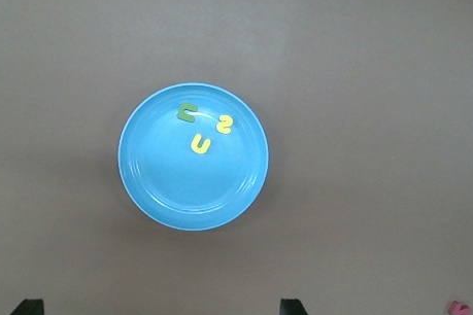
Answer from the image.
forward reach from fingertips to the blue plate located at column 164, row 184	39 cm
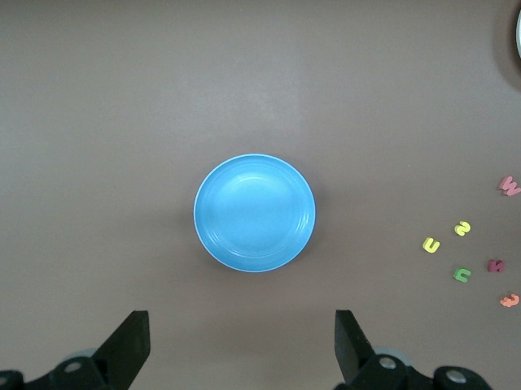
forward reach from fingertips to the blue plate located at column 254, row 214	37 cm
